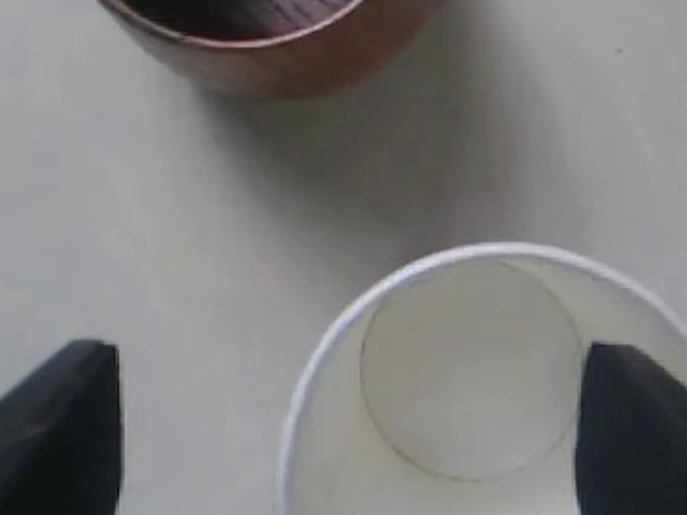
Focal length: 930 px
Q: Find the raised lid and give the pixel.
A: Not in frame.
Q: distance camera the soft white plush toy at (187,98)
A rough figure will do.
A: Can't see any soft white plush toy.
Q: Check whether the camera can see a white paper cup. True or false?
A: True.
